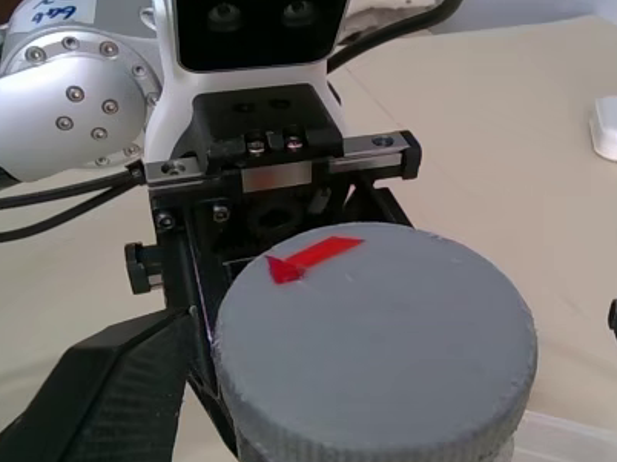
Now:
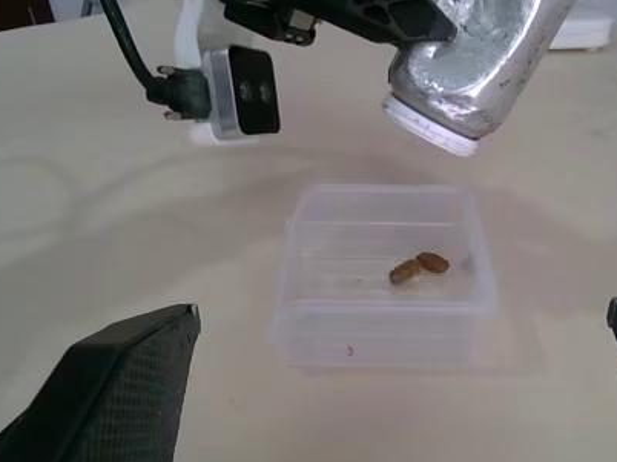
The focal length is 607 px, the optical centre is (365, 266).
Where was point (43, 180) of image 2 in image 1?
hidden
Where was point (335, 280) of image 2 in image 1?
out of view
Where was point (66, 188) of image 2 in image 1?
hidden
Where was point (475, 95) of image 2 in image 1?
out of view
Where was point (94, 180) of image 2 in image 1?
hidden
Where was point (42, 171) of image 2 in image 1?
hidden
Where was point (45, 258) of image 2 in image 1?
hidden
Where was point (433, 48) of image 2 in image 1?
out of view
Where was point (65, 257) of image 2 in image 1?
hidden
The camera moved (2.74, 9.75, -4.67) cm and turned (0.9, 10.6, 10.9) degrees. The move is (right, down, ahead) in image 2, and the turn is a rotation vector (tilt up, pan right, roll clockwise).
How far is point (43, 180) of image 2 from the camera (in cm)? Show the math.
Same point in image 1: hidden, so can't triangulate
Depth by eye ≈ 43.0 cm
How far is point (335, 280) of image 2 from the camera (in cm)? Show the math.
Same point in image 1: out of view, so can't triangulate
Depth by eye ≈ 33.3 cm
